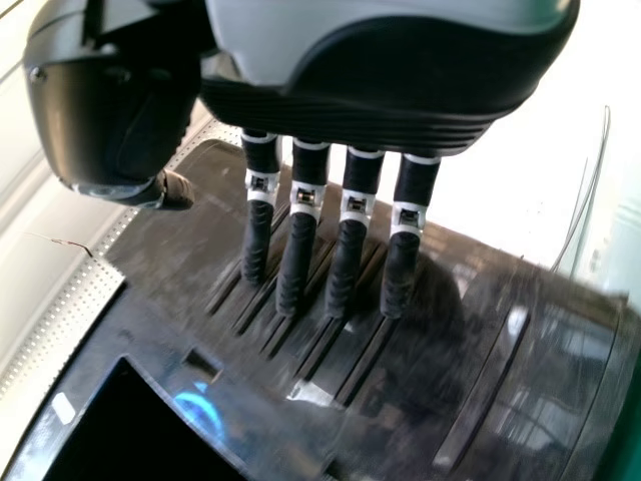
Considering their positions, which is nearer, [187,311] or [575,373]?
[575,373]

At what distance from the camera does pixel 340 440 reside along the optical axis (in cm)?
11.9

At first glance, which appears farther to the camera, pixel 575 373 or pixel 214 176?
pixel 214 176

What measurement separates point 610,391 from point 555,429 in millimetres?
25

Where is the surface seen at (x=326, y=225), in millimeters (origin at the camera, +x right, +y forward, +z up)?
(-10, 171, 4)

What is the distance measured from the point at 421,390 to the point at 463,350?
0.021 metres

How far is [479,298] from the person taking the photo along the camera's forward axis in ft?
0.452

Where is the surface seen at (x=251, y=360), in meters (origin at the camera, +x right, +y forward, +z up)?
(-0.039, 0.143, -0.050)

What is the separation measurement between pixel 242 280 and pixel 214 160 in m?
0.090

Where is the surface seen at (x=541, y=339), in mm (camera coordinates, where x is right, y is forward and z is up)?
(70, 122, -38)

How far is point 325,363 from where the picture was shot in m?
0.137

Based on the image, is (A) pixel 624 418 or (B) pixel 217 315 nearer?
(A) pixel 624 418

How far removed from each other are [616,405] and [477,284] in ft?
0.230

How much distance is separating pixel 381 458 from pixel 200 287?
109mm

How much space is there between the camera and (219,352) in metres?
0.147

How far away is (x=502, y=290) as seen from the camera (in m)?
0.137

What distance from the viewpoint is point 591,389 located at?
0.350ft

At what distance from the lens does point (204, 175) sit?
210 mm

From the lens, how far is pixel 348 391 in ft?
0.424

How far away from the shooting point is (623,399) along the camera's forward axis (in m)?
0.101

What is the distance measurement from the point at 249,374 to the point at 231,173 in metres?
0.114
